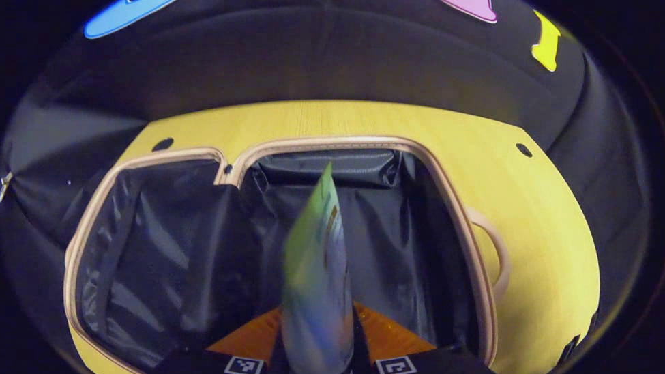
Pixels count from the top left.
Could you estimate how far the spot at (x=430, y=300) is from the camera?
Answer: 6.7 inches
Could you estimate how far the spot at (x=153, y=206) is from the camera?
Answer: 8.0 inches
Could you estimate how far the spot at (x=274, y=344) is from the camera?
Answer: 2.9 inches
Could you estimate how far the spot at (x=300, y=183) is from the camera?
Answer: 10.7 inches
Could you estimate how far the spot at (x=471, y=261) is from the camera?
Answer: 5.6 inches
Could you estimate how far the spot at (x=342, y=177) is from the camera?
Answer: 10.3 inches
